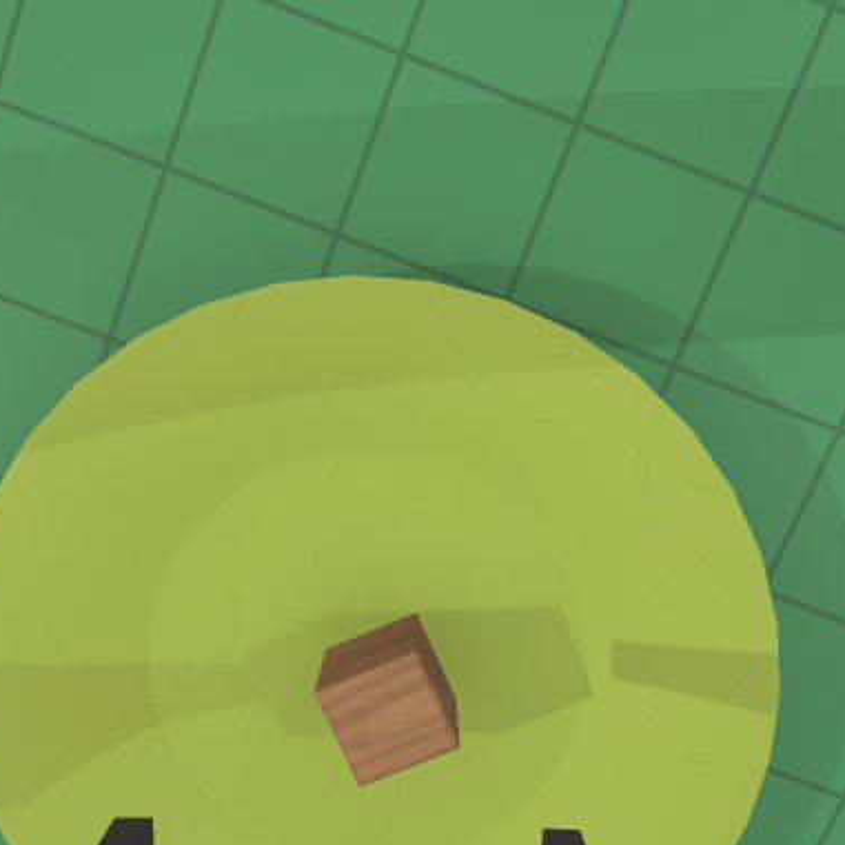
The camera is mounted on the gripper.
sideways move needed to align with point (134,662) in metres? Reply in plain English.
Around 0.06 meters to the left.
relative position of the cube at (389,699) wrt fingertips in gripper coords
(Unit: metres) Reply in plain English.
Move the gripper 0.01 meters to the right, 0.00 meters up and 0.05 meters forward.
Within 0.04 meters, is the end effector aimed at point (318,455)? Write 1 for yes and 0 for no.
0
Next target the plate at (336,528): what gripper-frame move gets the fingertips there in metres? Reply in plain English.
0.01 meters to the left, 0.04 meters up and 0.07 meters forward, gripper frame.
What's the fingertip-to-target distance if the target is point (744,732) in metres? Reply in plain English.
The fingertips are 0.11 meters from point (744,732).
